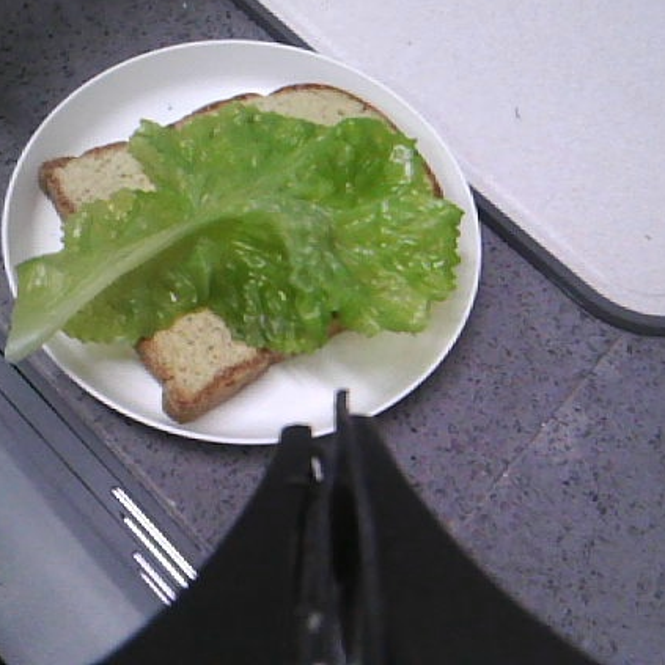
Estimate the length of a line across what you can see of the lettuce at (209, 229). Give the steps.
Physical size: about 14.1 cm
Opposite edges: (63, 234), (458, 223)
Apparent size = sqrt((458 - 63)^2 + (234 - 223)^2) = 395 px
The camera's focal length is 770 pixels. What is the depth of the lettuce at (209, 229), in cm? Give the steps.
Distance from the camera = focal length * physical size / apparent size = 770 * 14.1 / 395 = 27.5 cm
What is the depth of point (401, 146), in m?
0.313
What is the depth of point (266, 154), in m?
0.303
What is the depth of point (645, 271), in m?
0.335
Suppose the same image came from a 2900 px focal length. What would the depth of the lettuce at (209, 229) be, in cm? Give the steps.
Distance from the camera = focal length * physical size / apparent size = 2900 * 14.1 / 395 = 103.5 cm
